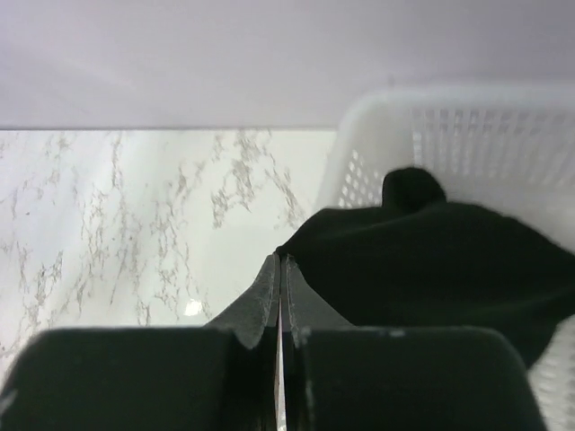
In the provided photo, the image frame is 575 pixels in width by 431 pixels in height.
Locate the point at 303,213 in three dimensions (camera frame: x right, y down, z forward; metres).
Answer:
(0.020, -0.004, 0.400)

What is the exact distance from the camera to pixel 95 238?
548 mm

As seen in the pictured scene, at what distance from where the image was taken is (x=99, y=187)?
579 mm

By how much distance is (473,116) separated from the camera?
0.260 metres

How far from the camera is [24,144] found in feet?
2.394

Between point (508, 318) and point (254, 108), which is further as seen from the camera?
point (254, 108)

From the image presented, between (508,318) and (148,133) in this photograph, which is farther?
(148,133)

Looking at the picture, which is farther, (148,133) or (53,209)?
(53,209)

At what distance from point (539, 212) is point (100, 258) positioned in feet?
1.825

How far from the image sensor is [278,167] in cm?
43.0

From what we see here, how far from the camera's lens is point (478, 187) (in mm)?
323

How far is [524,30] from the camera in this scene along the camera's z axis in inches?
8.57

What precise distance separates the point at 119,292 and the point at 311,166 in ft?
1.059

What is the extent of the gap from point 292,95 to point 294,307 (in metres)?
0.308

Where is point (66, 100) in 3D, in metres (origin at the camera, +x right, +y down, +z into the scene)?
(-0.335, -0.178, 0.532)

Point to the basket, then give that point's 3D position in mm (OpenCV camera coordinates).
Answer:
(467, 135), at (146, -65, 279)

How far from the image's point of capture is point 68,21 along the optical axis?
12.89 inches

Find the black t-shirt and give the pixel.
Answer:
(431, 260)

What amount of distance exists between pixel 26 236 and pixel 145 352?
2.490 feet
